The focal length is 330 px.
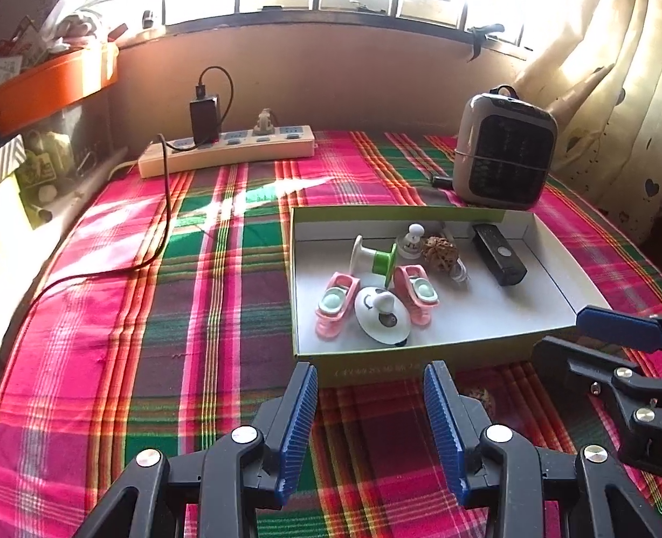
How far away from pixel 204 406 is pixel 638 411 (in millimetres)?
207

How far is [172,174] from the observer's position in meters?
0.41

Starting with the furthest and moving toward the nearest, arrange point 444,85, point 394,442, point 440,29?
point 444,85, point 440,29, point 394,442

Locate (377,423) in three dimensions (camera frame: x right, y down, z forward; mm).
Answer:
(24, 86, 170)

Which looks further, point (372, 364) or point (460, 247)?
point (460, 247)

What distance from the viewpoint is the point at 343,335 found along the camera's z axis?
8.43 inches

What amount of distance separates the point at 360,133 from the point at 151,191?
0.35 m

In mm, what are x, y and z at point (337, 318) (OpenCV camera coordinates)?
(4, 30, 200)

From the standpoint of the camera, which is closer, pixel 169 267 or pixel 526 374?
pixel 526 374

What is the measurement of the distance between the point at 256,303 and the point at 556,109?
0.61m

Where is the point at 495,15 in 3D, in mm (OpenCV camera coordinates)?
(304, -515, 456)

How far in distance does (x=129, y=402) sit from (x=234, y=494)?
0.16m

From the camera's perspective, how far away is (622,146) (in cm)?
51.6

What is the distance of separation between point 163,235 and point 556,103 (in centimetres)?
66.0

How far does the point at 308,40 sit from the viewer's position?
0.48 metres

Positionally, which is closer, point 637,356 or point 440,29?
point 637,356

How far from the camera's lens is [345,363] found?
0.17 meters

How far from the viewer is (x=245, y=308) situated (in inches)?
9.17

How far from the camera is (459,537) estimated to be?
11.7 cm

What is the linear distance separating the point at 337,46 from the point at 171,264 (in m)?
0.47

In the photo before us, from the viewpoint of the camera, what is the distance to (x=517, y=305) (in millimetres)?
239

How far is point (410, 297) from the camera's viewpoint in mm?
221

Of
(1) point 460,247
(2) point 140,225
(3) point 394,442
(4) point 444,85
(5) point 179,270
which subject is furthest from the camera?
(4) point 444,85
